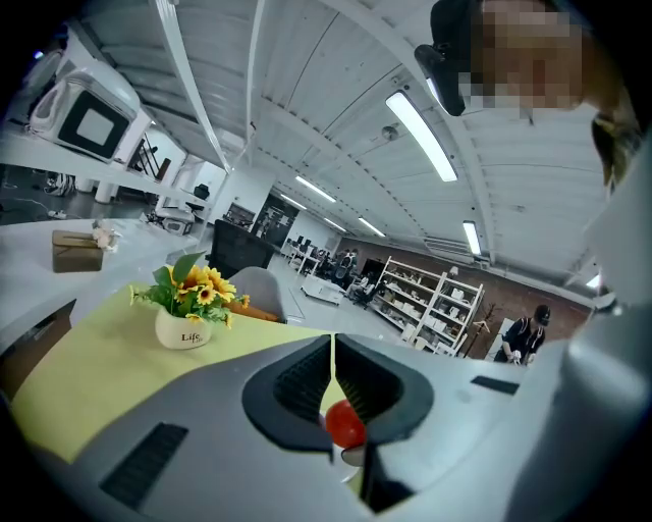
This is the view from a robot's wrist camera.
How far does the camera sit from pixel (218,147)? Depth: 0.86 m.
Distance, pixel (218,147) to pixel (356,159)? My estimate is 2.49 m.
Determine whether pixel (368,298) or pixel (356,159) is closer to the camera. Pixel (356,159) is closer to the camera.
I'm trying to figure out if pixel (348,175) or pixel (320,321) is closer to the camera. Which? Should be pixel (320,321).
